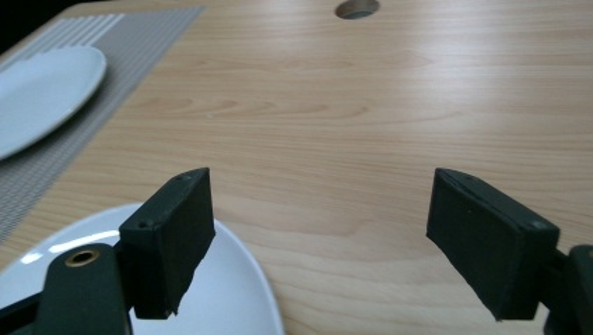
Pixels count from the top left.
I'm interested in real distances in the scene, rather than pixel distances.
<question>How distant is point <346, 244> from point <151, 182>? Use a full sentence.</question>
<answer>A string stretched from point <151, 182> to point <346, 244> would measure 16.0cm.</answer>
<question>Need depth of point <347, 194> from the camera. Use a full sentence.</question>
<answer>The estimated depth of point <347, 194> from the camera is 19.6cm.</answer>
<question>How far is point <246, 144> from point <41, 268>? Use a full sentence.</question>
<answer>Point <246, 144> and point <41, 268> sit about 15.4cm from each other.</answer>
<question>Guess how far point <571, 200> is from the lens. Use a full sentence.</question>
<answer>In this image, the depth of point <571, 200> is roughly 16.3cm.</answer>
